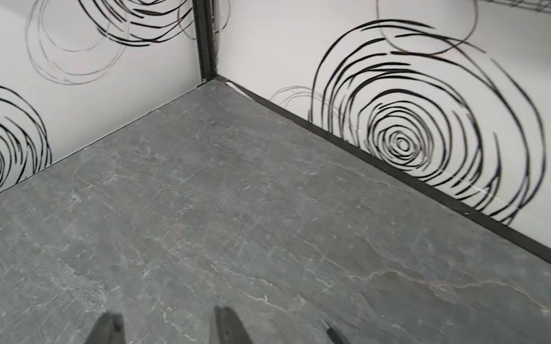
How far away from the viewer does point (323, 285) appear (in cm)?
47.9

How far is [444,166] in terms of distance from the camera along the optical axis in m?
0.61

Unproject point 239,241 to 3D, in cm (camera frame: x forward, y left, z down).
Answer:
(51.2, 5.4, 8.4)

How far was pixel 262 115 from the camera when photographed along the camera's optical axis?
0.71m

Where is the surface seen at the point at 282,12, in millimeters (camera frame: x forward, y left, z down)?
(662, -11, -270)

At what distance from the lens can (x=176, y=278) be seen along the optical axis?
467 mm

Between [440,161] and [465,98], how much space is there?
0.10 meters

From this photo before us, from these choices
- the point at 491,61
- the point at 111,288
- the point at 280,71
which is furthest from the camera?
the point at 280,71

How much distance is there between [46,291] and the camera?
43.4cm

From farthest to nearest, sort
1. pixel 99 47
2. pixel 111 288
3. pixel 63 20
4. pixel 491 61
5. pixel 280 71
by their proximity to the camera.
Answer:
pixel 280 71, pixel 99 47, pixel 63 20, pixel 491 61, pixel 111 288

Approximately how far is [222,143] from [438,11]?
0.35 metres

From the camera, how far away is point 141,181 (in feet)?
1.89

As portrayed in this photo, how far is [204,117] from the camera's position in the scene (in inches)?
27.58

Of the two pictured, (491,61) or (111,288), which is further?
(491,61)

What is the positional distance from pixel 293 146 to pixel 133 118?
362 mm

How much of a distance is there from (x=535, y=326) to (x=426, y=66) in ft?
0.94

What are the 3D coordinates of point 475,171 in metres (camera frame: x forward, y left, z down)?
(0.584, -0.246, -0.009)

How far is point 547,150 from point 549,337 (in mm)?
183

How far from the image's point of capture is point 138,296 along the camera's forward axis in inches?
17.51

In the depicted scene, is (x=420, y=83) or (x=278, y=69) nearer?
(x=420, y=83)

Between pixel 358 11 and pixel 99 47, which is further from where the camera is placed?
pixel 99 47

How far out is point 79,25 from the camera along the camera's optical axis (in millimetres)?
579

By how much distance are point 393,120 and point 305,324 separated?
324mm
